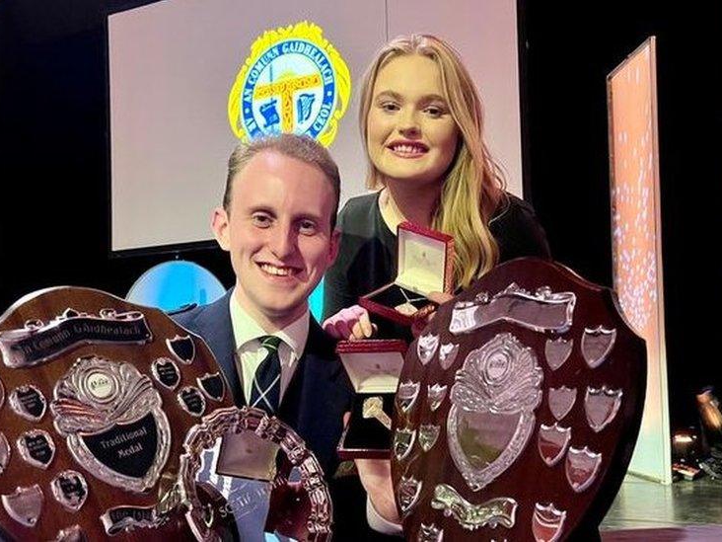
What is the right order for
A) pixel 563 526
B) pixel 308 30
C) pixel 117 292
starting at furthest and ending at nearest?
pixel 117 292 → pixel 308 30 → pixel 563 526

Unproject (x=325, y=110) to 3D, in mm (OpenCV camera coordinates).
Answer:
(-101, -466, 2766)

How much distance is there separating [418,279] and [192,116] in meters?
1.73

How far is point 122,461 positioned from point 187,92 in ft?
8.03

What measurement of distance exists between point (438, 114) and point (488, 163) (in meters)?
0.19

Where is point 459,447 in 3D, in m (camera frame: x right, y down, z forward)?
(0.11, 0.20, 1.06)

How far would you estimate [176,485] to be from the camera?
1.07 m

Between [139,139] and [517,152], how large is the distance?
156 cm

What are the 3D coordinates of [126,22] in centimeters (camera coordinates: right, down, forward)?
(-85, -91, 352)

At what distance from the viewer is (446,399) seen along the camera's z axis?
109 centimetres

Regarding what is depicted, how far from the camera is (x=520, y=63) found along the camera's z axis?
2.64 metres

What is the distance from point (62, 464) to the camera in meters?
1.02

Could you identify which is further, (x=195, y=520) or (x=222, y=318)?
(x=222, y=318)

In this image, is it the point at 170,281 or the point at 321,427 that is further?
the point at 170,281

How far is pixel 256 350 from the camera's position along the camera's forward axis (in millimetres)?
1967

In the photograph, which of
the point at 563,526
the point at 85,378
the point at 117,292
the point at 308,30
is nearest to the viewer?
the point at 563,526

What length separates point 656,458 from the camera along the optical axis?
3823mm

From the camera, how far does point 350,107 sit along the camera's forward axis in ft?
8.94

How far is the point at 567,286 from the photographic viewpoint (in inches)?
39.5

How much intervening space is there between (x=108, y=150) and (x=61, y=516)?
2.74 m

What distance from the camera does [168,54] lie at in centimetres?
344

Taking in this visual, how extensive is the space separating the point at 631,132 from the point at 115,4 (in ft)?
6.75
